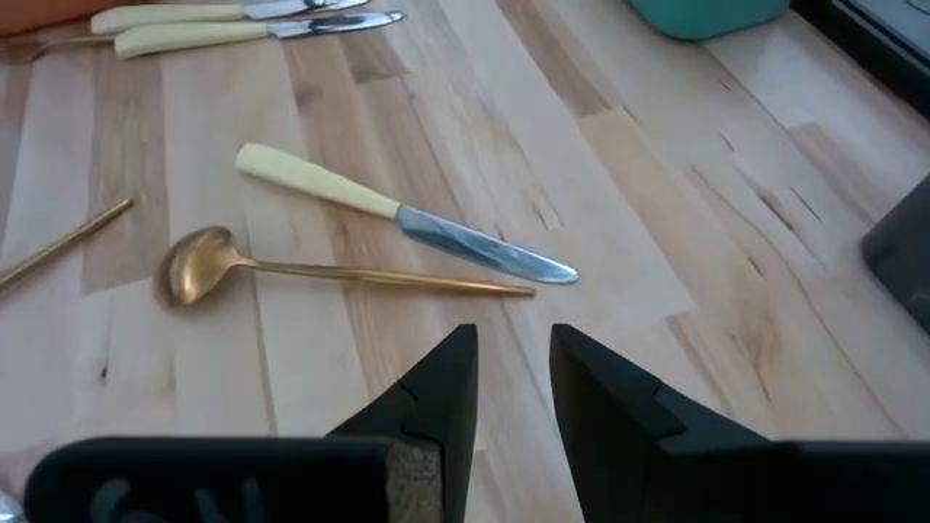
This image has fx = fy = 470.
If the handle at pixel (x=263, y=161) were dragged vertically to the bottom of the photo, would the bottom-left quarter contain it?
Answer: yes
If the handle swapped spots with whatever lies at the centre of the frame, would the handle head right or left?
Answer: right
